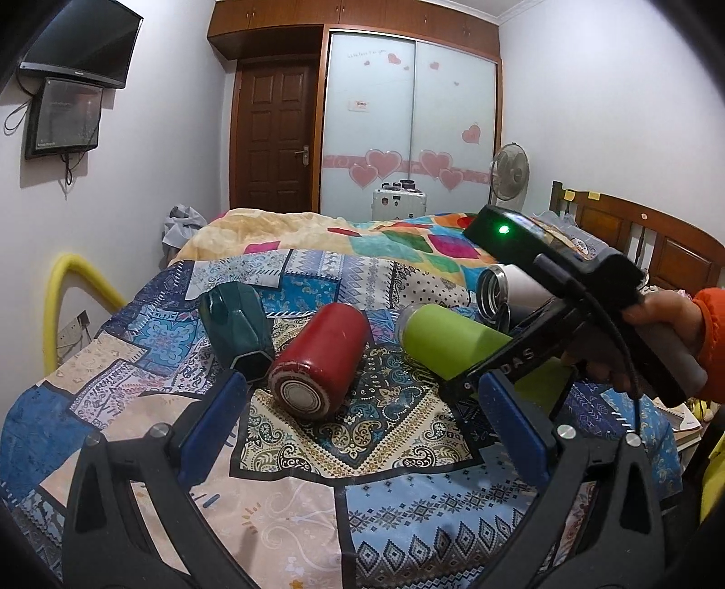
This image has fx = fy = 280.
Prompt: Looking at the glossy red cylindrical cup seen at (313, 373), how wide is it, in millimetres? Just the number.
Response: 56

Prompt: the depth at the glossy red cylindrical cup seen at (313, 373), in millimetres? Just the number.
Response: 182

Prompt: how far away is the glossy red cylindrical cup seen at (313, 373) from the multicoloured blanket seen at (401, 491)
(in millimetres) Just the number.
Response: 100

